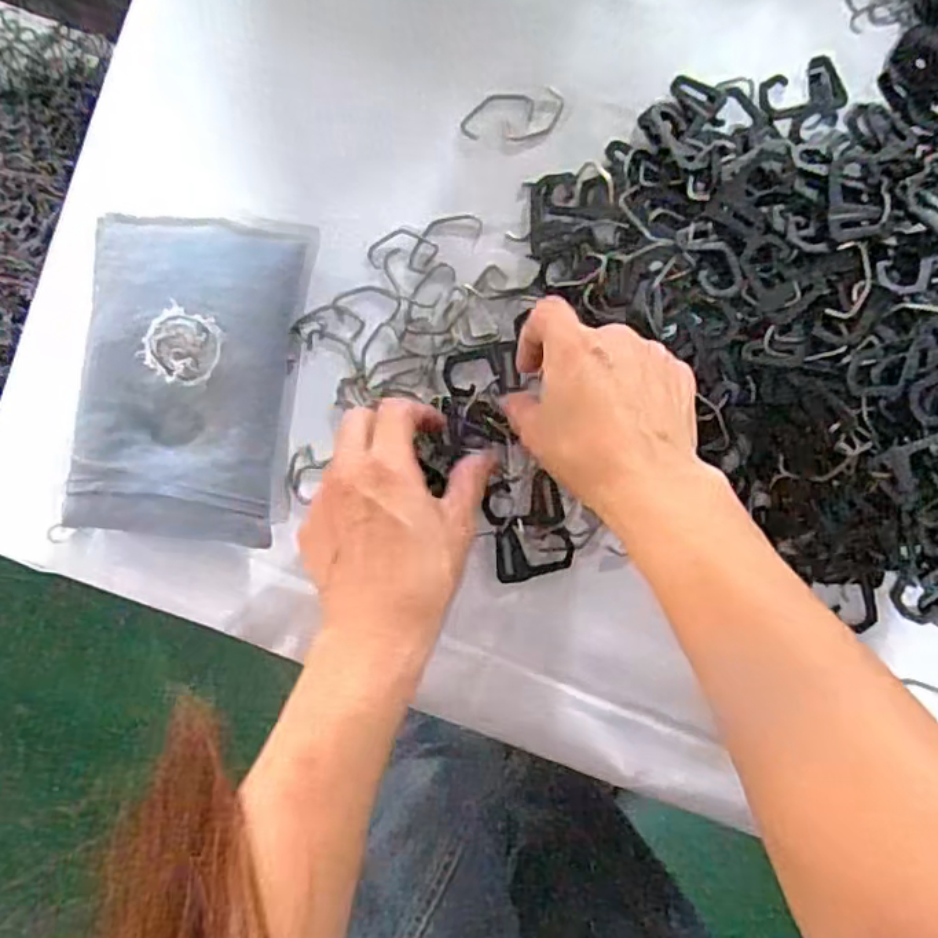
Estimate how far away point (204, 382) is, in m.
0.39
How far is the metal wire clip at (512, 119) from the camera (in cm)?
42.5
